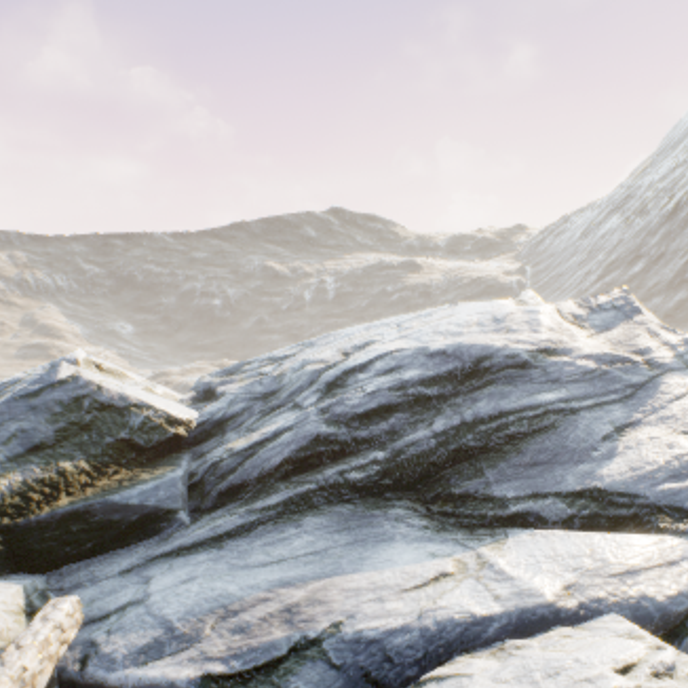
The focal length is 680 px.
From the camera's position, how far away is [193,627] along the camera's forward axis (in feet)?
32.4

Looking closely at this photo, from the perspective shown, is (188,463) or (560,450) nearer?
(560,450)

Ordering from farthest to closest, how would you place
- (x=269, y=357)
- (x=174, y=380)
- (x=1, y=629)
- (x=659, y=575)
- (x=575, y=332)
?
(x=174, y=380)
(x=269, y=357)
(x=575, y=332)
(x=1, y=629)
(x=659, y=575)

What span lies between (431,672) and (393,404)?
24.4 feet

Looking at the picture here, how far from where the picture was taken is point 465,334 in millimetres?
17348

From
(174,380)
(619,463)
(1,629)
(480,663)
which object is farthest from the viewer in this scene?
(174,380)

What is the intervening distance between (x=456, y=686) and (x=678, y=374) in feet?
32.2

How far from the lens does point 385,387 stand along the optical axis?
1509 cm

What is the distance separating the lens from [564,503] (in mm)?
11369

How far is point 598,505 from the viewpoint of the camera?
1106 cm

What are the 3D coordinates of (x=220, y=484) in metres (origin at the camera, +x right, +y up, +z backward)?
(-2.56, -3.08, -14.60)

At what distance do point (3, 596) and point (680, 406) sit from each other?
1282cm

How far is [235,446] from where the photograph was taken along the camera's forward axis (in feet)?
50.5

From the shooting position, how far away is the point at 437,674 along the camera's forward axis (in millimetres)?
7610

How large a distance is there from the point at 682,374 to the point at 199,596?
35.4ft

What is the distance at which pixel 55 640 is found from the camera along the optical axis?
10.3 meters

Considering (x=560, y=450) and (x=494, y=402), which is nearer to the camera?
(x=560, y=450)

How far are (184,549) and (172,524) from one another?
1.17 meters

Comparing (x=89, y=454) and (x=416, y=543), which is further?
(x=89, y=454)

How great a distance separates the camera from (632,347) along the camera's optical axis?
51.1 ft

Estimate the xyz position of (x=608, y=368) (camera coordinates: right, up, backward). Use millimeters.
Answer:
(6067, -597, -14782)

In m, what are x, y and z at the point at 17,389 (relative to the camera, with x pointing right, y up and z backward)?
(-7.66, -1.22, -17.20)

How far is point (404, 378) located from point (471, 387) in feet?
5.04
